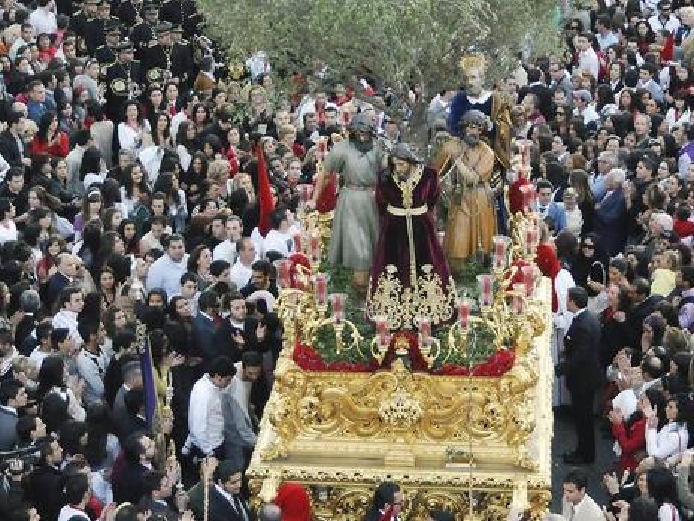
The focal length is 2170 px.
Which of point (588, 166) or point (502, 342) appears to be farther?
point (588, 166)

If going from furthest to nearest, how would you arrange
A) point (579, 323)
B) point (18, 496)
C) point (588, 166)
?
1. point (588, 166)
2. point (579, 323)
3. point (18, 496)

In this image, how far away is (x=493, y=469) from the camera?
56.1ft

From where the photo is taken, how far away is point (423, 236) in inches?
699

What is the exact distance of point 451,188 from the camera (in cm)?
1875

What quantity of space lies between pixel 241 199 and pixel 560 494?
5.69 metres

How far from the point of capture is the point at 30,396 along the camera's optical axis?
1759cm

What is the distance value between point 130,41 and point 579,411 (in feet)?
38.2

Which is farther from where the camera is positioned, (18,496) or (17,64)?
(17,64)

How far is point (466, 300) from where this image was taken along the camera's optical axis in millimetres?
17314

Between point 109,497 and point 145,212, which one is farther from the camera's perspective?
point 145,212

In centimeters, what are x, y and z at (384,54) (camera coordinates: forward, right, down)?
(2061, 35, -196)

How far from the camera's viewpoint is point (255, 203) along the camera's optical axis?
22717 millimetres

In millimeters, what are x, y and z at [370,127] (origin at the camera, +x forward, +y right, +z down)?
(17891, 197, -1097)

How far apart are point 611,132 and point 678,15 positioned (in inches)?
253

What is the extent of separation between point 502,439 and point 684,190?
6.66 meters

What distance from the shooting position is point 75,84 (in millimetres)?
26900

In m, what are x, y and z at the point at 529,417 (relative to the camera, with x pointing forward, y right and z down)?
(17.05, 1.43, 1.23)

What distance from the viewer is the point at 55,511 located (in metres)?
16.3

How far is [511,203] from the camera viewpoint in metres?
20.4

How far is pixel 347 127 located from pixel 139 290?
9.22 feet

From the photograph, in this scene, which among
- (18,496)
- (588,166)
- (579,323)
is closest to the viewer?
(18,496)

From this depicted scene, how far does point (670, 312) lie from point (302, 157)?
657 cm
